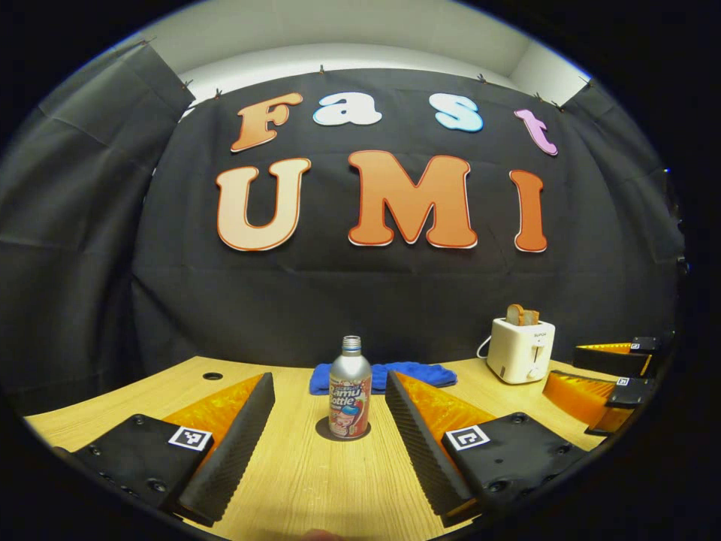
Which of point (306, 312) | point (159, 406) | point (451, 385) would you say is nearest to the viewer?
point (159, 406)

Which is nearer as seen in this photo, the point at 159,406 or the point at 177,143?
the point at 159,406

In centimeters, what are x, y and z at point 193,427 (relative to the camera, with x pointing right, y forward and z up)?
(-6.7, 6.2, -7.7)

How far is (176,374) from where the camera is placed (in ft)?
1.301

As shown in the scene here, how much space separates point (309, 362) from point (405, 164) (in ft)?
2.207

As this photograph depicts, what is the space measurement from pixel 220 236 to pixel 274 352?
0.392m

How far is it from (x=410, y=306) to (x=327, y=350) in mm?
249

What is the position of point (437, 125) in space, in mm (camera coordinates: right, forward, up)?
(288, 656, 562)

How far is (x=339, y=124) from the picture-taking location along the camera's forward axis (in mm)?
660

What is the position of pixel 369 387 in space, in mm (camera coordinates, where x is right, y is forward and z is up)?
(17, 285, -175)

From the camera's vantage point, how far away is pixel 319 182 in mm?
605

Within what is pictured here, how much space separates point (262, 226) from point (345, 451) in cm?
58.9

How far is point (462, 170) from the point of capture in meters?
0.622

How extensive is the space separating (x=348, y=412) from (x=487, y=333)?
563 millimetres

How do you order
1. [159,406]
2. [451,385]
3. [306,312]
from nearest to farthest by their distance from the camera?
[159,406]
[451,385]
[306,312]

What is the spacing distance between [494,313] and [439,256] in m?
0.283

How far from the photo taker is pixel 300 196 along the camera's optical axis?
0.594 meters

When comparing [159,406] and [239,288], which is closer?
[159,406]

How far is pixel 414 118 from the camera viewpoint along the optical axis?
0.663 metres

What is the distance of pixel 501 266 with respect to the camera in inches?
25.40

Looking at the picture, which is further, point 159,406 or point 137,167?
point 137,167

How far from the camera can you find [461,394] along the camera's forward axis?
16.38 inches

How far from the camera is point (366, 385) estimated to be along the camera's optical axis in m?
0.278
